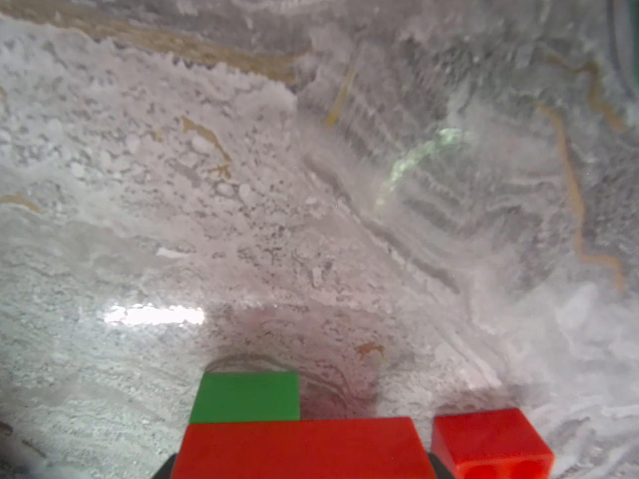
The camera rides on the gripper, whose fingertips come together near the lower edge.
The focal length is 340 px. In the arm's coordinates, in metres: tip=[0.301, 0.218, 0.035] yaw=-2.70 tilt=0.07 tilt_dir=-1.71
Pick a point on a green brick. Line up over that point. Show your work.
Green brick: pixel (244, 403)
Spot straight below the gripper: (301, 473)
Gap right in the image ≈ -0.017 m
Gap up in the image ≈ 0.013 m
Image right, in the arm's axes = (cos(yaw), sin(yaw)) = (cos(-2.70), sin(-2.70)) = (-0.904, -0.427)
Image up, in the arm's axes = (-sin(yaw), cos(yaw)) = (0.427, -0.904)
Move = gap right × image right + gap up × image up = -0.017 × (-0.904, -0.427) + 0.013 × (0.427, -0.904) = (0.021, -0.004) m
Goal = tip + move = (0.301, 0.218) + (0.021, -0.004) = (0.322, 0.214) m
Distance to move = √(0.021² + (-0.004)²) = 0.021 m
Lined up before the move (within 0.02 m)? 0.021 ≥ 0.02, so no
